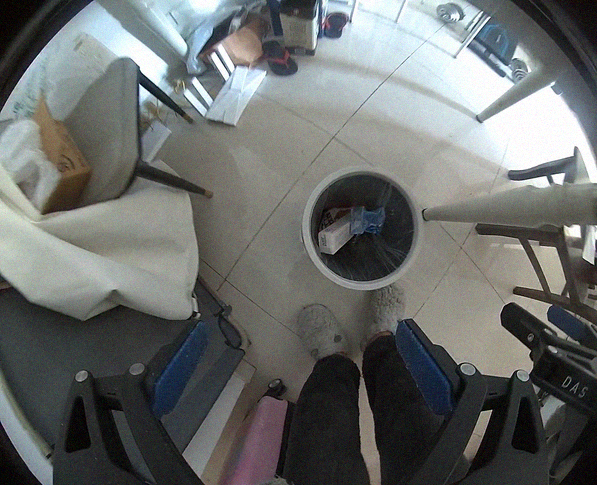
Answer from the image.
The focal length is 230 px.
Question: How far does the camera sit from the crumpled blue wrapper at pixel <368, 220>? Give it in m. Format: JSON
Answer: {"result_m": 0.539}

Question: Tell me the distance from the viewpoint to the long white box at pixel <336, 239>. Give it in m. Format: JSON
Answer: {"result_m": 0.496}

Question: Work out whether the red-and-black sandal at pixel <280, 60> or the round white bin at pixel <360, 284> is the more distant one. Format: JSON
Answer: {"result": "red-and-black sandal"}

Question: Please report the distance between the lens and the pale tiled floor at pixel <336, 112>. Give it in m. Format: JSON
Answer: {"result_m": 0.679}

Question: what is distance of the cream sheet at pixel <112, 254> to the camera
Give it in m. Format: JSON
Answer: {"result_m": 0.334}

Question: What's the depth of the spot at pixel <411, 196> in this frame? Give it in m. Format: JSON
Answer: {"result_m": 0.425}

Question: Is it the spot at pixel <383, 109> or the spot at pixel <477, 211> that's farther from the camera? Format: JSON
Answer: {"result": "spot at pixel <383, 109>"}

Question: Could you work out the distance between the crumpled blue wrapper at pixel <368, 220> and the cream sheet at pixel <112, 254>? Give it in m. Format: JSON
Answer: {"result_m": 0.575}

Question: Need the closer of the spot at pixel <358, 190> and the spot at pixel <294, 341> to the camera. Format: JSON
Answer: {"result": "spot at pixel <358, 190>"}

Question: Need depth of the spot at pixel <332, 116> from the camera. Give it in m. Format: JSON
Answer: {"result_m": 0.681}

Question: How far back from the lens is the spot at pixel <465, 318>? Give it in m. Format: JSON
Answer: {"result_m": 0.690}

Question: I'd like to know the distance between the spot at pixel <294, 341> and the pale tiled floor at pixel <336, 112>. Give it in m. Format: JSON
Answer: {"result_m": 0.803}

